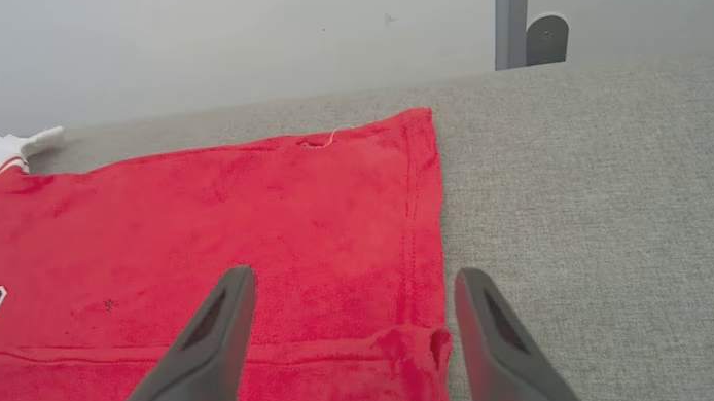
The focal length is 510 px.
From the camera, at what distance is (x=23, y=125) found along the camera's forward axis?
0.63 metres

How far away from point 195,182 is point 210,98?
0.31m

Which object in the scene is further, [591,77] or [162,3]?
[162,3]

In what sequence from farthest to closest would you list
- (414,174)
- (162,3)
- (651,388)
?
(162,3), (414,174), (651,388)

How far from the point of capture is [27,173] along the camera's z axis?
1.135 feet

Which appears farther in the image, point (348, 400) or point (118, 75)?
point (118, 75)

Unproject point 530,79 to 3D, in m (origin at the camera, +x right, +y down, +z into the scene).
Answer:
(0.113, -0.078, 0.330)

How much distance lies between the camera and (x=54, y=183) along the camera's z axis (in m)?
0.33

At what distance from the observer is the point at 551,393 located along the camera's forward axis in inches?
3.01

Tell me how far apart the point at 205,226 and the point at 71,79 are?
0.41 metres

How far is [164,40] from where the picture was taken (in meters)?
0.53

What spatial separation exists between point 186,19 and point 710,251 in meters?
0.48

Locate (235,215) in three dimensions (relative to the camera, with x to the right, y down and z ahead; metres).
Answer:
(-0.067, 0.008, 0.281)

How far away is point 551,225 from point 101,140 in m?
0.32

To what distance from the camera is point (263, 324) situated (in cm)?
22.7

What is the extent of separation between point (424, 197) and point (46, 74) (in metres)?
0.52

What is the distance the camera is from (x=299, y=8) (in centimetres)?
49.5

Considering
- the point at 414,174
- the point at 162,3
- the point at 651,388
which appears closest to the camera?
the point at 651,388

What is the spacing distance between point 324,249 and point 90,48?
0.44 meters

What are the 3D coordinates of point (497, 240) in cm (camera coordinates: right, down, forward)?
(6.7, 1.9, 24.2)

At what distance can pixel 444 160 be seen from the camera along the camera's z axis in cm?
28.6

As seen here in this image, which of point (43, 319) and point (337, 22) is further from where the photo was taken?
point (337, 22)

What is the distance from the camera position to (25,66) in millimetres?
563
